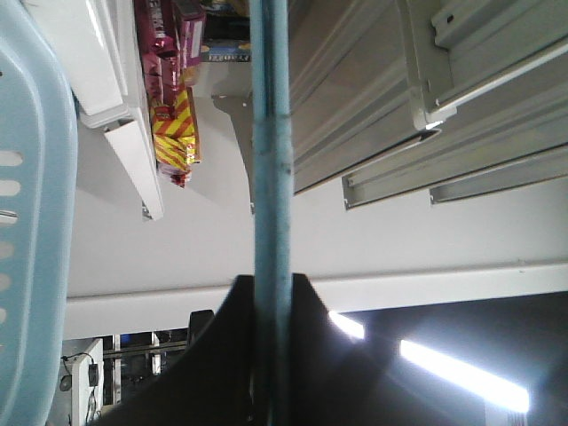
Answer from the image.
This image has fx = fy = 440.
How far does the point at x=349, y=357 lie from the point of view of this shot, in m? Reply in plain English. The camera sees the point at x=349, y=357 at a depth of 0.075 m.
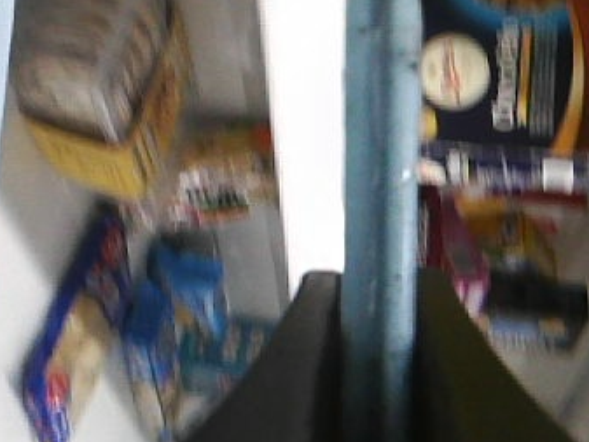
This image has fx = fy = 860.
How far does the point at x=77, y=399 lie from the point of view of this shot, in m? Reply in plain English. The camera sees the point at x=77, y=399 at a depth of 0.855 m.
